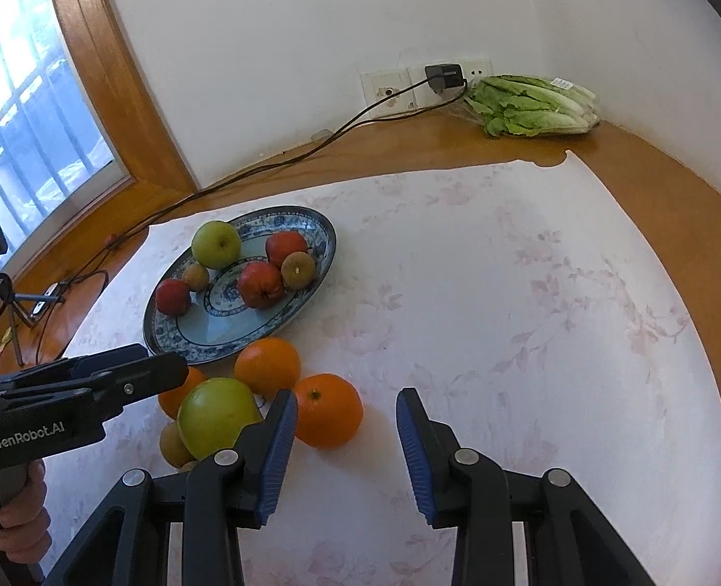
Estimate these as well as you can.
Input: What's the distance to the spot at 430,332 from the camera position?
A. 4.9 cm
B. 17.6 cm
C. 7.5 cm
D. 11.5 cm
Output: B
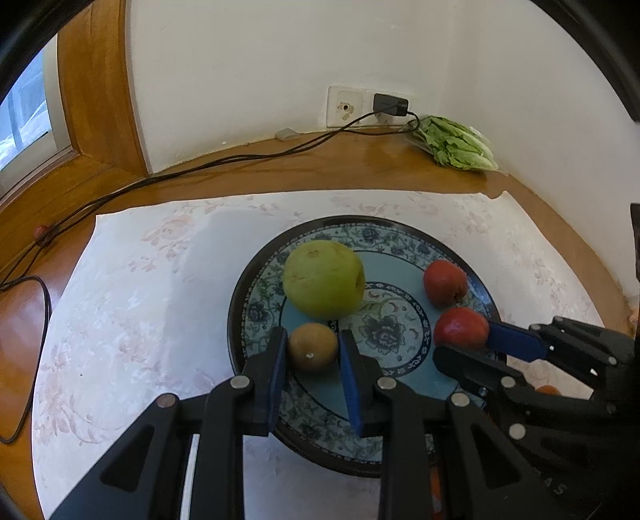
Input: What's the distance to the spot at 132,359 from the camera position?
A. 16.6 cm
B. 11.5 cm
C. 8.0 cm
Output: B
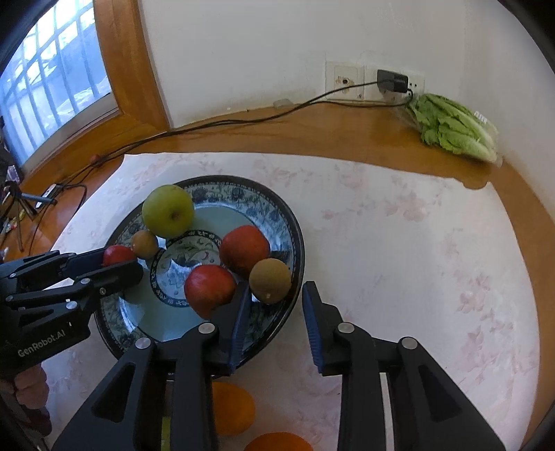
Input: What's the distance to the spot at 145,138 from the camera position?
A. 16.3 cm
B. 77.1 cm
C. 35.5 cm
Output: C
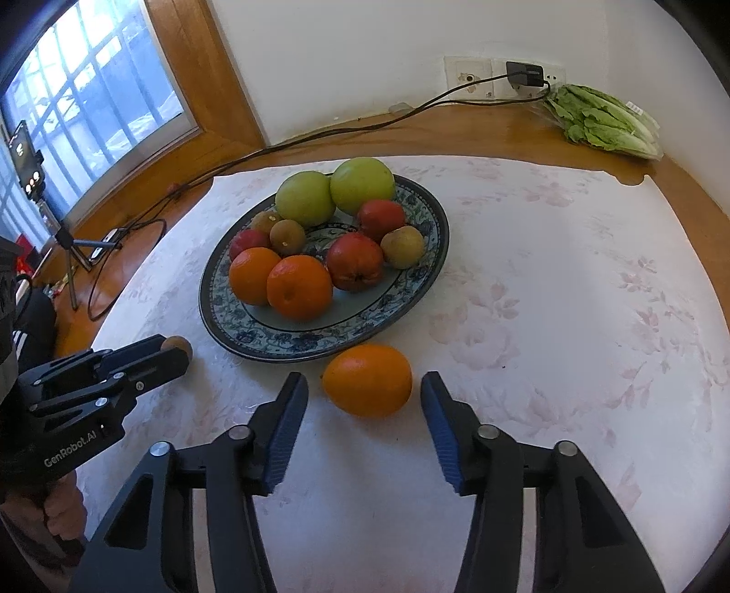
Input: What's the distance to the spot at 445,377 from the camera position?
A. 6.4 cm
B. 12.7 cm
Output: B
